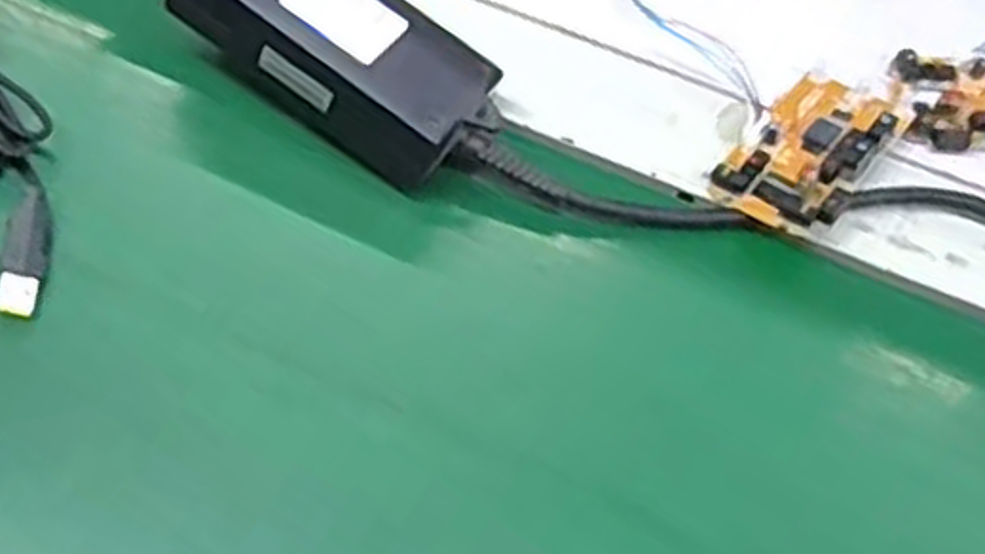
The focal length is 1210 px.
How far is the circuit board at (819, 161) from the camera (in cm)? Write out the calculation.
Edges: (892, 90), (768, 226)
Real span ≈ 6.7 cm
Span in the image = √((892 − 768)² + (226 − 90)²) = 184 px
Distance from the camera = focal length × real span / span in the image = 1210 × 6.7 / 184 = 44.1 cm
